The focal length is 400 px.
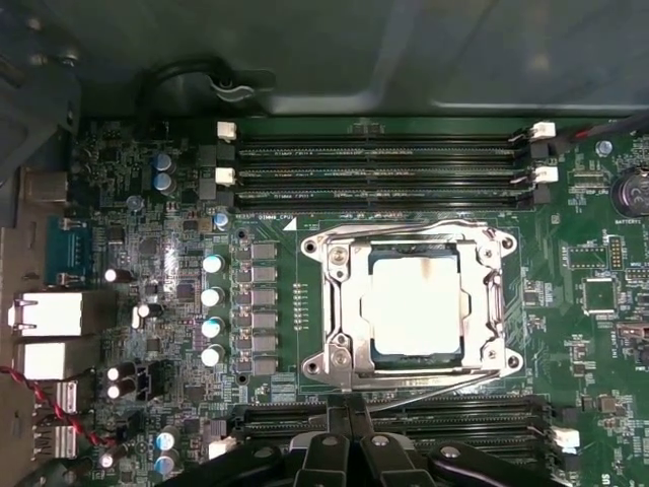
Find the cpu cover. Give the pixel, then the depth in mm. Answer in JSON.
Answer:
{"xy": [414, 244], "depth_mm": 185}

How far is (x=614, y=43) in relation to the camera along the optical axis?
5.53 inches

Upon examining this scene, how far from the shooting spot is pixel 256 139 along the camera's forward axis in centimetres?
18.9

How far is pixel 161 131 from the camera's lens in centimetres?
19.0

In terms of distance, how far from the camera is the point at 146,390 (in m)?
0.17

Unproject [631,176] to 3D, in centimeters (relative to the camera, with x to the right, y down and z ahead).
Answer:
(14.7, -3.5, 19.1)

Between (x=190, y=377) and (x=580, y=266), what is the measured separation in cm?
19.2

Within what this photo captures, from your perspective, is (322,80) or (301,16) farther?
(322,80)

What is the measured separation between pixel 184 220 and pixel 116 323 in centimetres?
5.6

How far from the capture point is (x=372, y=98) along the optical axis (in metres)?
0.18

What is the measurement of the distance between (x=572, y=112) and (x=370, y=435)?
0.18 metres

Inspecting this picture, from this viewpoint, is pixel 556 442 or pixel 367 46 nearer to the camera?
pixel 367 46

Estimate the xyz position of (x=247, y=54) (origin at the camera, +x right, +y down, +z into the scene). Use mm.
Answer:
(-29, -72, 148)

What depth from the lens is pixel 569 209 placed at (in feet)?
0.64

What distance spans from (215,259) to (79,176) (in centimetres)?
7.5

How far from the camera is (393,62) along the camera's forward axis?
0.15 metres

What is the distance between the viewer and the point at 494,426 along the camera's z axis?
0.18 meters

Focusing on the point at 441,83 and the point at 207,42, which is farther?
the point at 441,83
